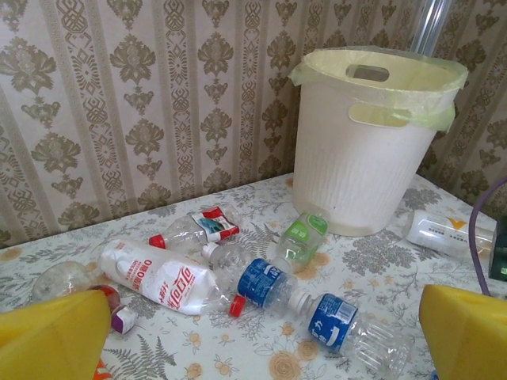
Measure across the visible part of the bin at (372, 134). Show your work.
Physical span: about 39.7 cm
Edge pixels: (357, 236), (381, 49)
Span in the image = sqrt((381 - 357)^2 + (236 - 49)^2) = 189 px
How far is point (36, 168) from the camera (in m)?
0.493
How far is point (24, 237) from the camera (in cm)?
54.1
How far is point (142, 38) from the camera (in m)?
0.473
